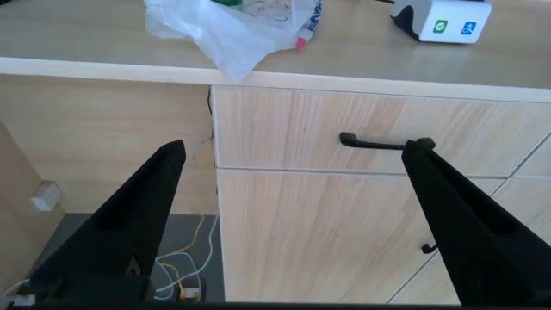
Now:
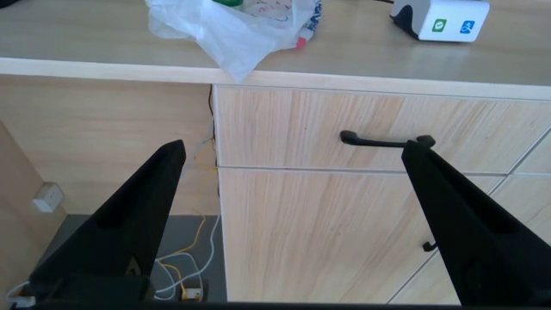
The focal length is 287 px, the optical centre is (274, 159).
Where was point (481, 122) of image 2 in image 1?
[482, 125]
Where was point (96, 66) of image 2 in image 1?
[93, 66]
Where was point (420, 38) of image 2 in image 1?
[421, 39]
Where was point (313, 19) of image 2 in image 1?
[313, 19]
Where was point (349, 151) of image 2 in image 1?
[349, 153]
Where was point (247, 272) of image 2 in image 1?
[245, 273]
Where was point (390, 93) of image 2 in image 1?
[390, 95]
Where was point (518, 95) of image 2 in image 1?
[519, 97]
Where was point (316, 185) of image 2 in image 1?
[315, 187]
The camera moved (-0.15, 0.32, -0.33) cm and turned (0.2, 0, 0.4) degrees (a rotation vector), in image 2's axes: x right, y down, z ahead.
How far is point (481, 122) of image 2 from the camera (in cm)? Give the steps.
In image 1: (482, 125)
Lens distortion: small
Corrected for the turn = (482, 125) rotated by (-0.2, 0, -0.4) degrees = (482, 125)
Shift in y = 125 - 122 = 3 px, too small to triangulate
Depth by eye ≈ 36.3 cm
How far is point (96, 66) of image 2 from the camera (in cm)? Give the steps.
In image 1: (93, 66)
Lens distortion: small
Corrected for the turn = (93, 66) rotated by (-0.2, 0, -0.4) degrees = (93, 68)
Shift in x = 93 - 96 = -3 px, too small to triangulate
Depth by eye ≈ 29.5 cm
